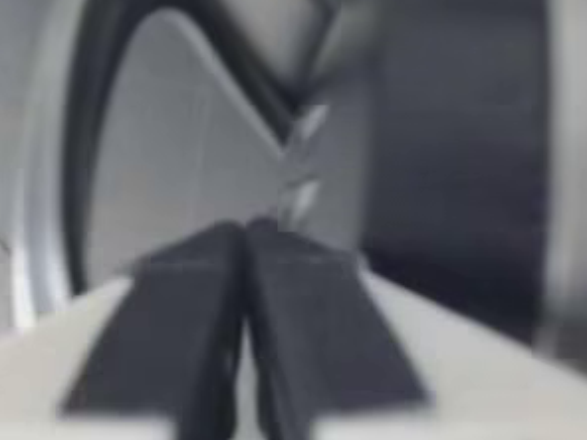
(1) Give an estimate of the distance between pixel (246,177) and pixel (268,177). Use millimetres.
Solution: About 7mm.
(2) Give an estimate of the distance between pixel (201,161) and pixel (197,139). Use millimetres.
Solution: About 8mm.
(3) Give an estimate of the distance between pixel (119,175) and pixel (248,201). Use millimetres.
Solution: About 44mm.
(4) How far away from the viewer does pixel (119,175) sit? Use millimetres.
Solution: About 420mm.
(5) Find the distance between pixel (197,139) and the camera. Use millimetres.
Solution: About 415mm.
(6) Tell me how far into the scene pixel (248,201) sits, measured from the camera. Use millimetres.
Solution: About 422mm.
